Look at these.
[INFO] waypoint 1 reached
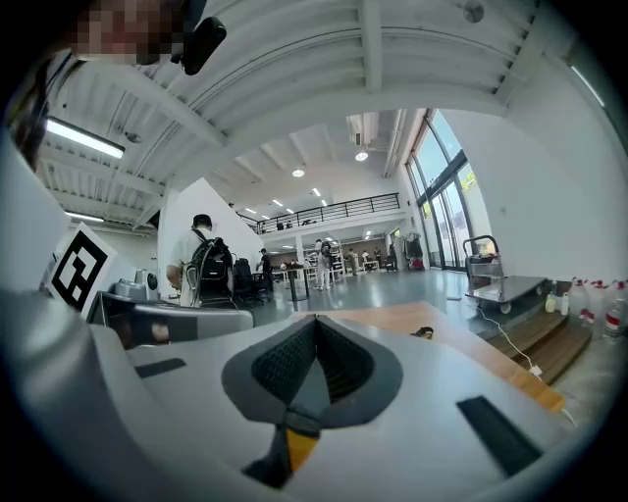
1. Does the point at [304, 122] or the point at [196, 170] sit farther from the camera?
point at [196, 170]
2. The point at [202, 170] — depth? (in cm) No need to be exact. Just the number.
173
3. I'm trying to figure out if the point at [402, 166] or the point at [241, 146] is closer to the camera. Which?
point at [241, 146]
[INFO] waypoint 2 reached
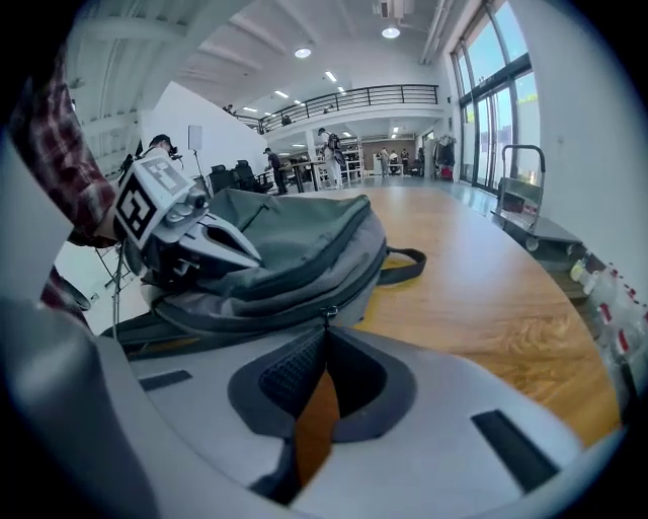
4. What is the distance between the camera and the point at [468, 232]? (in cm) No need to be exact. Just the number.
27
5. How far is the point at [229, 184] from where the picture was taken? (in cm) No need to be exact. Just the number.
280
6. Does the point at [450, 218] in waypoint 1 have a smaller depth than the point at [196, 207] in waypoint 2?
No.
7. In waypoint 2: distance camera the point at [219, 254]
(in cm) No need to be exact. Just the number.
16
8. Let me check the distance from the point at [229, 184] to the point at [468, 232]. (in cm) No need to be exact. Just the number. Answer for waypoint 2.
380
